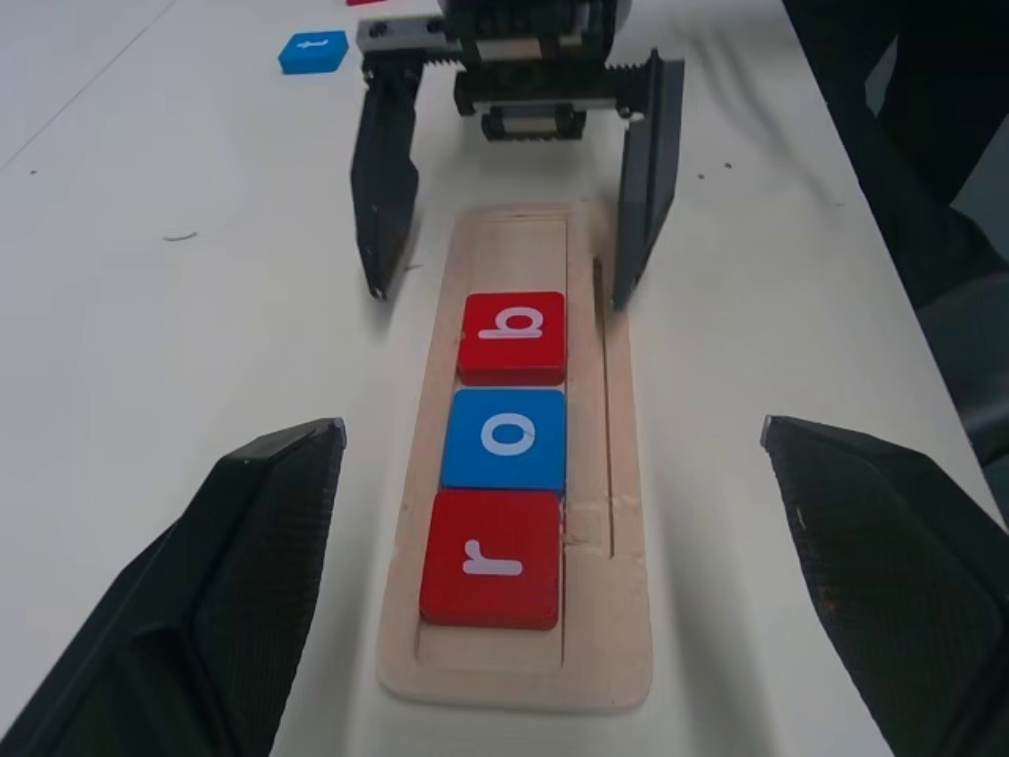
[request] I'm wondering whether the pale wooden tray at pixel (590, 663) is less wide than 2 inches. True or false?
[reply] False
